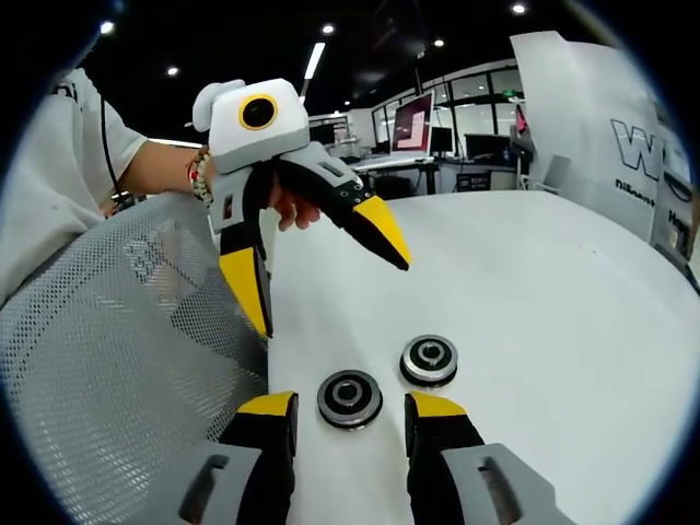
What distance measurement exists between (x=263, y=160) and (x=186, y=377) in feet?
0.623

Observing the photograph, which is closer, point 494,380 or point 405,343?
point 494,380

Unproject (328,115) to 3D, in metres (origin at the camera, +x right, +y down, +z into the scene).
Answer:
(-0.546, -3.969, 4.453)

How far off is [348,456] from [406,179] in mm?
2516

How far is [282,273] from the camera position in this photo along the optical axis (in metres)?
0.333

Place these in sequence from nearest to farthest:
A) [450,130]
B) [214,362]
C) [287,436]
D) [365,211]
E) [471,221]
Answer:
[287,436] → [365,211] → [214,362] → [471,221] → [450,130]

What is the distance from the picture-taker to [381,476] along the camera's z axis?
0.101 meters

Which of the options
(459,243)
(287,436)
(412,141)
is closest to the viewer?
(287,436)

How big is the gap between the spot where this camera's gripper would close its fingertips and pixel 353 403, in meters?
0.015

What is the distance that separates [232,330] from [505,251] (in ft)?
1.301

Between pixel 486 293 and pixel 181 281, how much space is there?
327 mm

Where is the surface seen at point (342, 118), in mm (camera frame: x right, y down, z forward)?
(-208, -3885, 4507)

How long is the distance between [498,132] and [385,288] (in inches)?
145.56

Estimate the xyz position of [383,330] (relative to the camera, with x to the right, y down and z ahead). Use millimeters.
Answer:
(29, 45, 210)

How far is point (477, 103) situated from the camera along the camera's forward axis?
2.415 meters

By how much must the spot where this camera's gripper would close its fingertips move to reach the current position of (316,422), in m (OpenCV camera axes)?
(-0.028, 0.036, 0.014)

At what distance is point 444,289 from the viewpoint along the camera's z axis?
0.822ft

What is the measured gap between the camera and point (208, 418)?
0.457 ft

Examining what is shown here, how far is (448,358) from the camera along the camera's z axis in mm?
150

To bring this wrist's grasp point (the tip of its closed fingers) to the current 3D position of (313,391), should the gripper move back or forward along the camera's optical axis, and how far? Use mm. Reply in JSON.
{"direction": "forward", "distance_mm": 37}

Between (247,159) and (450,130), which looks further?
(450,130)

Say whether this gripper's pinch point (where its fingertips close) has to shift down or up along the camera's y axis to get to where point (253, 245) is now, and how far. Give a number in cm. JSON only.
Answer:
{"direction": "up", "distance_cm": 8.2}

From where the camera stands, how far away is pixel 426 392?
0.149 meters

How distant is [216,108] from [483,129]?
395.0 cm

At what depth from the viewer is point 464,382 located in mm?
148

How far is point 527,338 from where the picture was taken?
6.52 inches

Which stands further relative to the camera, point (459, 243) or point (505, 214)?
point (505, 214)
